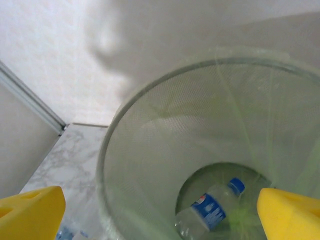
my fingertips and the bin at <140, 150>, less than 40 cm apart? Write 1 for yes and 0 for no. 1
